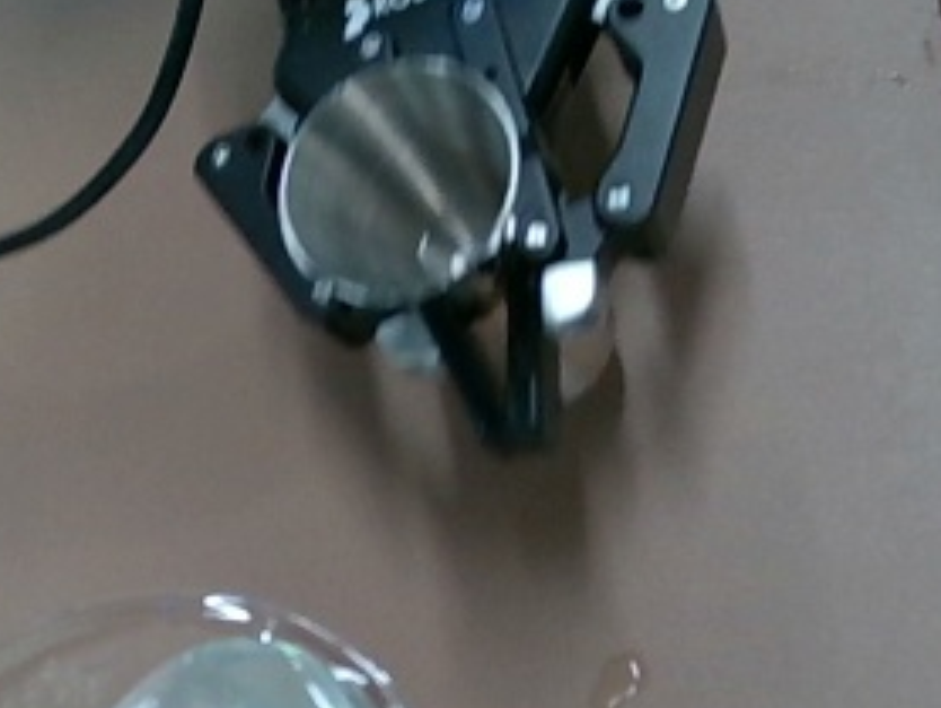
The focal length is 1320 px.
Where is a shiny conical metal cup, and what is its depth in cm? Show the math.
Location: (397, 174)
Edges: (397, 59), (397, 306)
Apparent span = 306 - 59 = 247 px
Physical span ~ 5.0 cm
Depth = focal length * physical span / apparent span = 1320 * 5.0 / 247 = 26.7 cm
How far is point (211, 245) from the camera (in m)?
0.444
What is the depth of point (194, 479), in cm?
42.0
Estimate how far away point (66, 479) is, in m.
0.446
